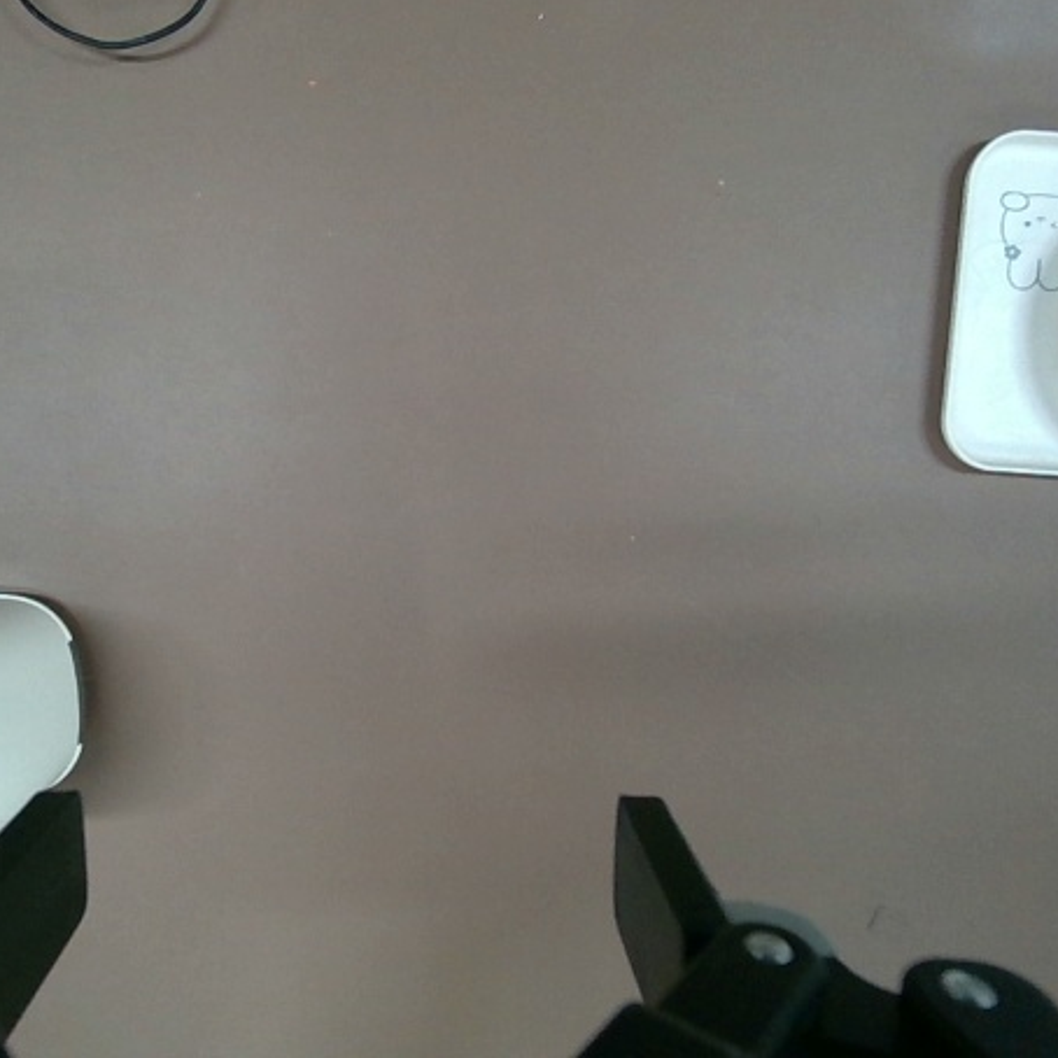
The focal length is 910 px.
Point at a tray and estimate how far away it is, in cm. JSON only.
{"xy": [1042, 196], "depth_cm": 59.1}
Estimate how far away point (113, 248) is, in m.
0.594
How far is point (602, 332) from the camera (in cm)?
59.8
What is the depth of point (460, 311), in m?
0.597
